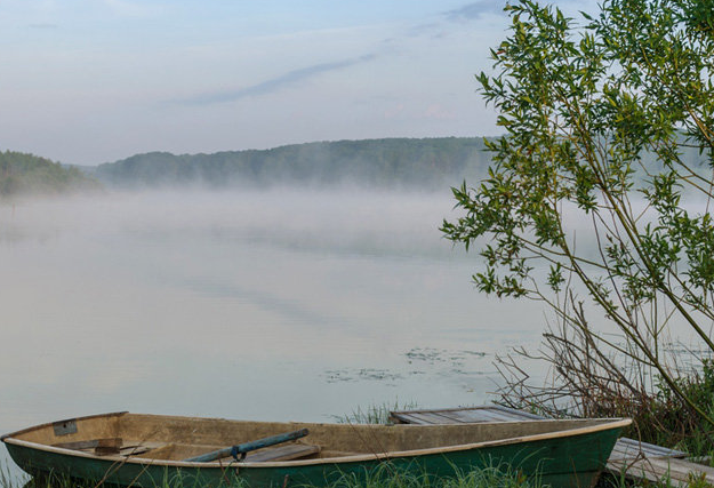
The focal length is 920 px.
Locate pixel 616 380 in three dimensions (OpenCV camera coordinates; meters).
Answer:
(2.40, 1.26, 8.40)

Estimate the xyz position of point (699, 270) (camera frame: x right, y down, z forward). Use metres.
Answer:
(1.36, 0.10, 3.62)

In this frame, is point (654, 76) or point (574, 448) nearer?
point (654, 76)

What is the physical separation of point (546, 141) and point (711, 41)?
29.7 inches

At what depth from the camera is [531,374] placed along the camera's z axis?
13826mm

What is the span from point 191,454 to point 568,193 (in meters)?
5.32

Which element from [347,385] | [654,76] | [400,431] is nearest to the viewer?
[654,76]

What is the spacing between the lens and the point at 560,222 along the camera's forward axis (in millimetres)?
3689

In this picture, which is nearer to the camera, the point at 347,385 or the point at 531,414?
the point at 531,414

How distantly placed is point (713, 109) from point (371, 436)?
4398 millimetres

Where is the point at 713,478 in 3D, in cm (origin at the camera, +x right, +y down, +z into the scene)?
(227, 149, 574)

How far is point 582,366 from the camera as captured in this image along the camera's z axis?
855 cm

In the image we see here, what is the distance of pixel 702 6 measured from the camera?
3583 millimetres

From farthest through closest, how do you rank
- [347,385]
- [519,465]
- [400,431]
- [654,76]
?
[347,385] > [400,431] > [519,465] > [654,76]

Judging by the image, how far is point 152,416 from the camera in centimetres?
852

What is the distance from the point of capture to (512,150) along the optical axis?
375cm

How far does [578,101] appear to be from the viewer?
3.66 m

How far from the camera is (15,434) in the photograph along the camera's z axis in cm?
772

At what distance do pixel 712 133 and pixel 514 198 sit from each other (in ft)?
2.60

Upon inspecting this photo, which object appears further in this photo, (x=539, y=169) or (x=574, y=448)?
(x=574, y=448)

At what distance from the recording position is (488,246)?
12.7ft

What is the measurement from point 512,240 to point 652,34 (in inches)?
38.2

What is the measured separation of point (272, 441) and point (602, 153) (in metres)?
4.34
